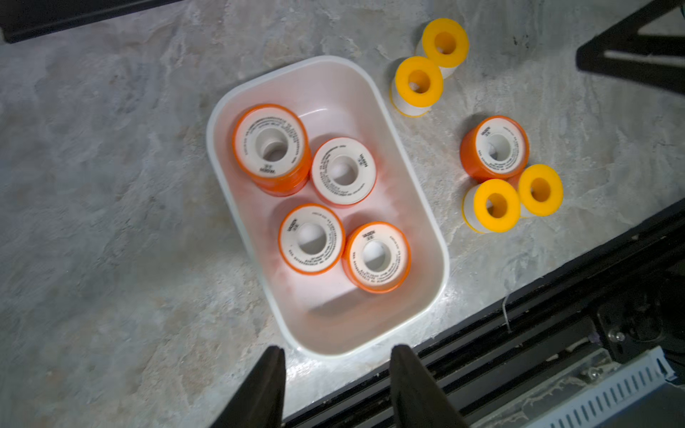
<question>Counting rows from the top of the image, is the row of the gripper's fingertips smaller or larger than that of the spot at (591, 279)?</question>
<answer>larger</answer>
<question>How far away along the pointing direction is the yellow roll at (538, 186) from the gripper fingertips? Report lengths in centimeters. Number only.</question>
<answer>20.8</answer>
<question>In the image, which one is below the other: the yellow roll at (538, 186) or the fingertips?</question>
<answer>the fingertips</answer>
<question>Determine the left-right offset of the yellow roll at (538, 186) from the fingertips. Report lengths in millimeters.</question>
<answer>right 239</answer>
